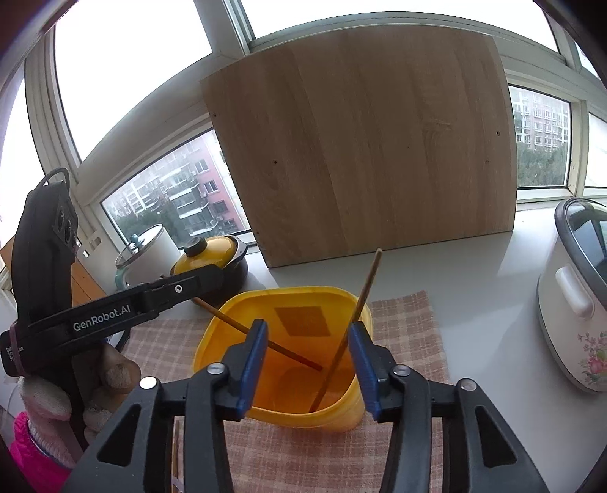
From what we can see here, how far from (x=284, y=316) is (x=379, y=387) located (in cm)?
17.4

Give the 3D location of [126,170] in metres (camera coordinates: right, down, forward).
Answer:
(-0.475, -0.246, 0.447)

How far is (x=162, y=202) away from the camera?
57.6 centimetres

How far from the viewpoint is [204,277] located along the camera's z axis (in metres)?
0.15

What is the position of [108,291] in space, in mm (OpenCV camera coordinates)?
(-700, 97, 602)

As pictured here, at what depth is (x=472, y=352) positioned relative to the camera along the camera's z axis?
22.8cm

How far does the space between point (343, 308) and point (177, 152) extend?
55.0 cm

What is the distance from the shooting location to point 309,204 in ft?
1.33

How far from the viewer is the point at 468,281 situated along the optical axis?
313mm

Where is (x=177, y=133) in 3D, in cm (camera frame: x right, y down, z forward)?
(-27.3, -27.7, 38.4)

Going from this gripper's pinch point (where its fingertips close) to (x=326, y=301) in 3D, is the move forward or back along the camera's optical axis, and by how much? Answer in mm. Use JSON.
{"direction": "forward", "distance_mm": 79}

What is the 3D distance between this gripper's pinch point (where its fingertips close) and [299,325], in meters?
0.12

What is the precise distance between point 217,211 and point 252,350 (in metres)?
0.57

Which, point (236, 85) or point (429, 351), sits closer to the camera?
point (429, 351)

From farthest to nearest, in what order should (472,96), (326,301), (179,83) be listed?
(179,83) > (472,96) > (326,301)

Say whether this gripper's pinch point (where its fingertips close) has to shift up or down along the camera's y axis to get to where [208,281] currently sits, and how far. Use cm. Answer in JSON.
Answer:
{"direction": "up", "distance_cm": 2.4}

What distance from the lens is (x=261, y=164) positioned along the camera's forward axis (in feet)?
1.22

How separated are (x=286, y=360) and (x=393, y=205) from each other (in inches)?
11.97

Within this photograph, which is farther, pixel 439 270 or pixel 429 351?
pixel 439 270

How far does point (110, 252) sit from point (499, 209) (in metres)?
1.13

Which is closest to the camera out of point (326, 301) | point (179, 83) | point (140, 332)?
point (326, 301)

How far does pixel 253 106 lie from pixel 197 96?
13.4 centimetres

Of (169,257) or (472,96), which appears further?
(169,257)

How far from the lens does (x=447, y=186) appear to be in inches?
13.41

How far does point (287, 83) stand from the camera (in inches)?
11.36

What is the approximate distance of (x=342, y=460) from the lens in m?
0.18

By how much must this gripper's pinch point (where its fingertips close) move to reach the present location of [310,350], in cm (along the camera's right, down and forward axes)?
(0.4, 6.8, 13.8)
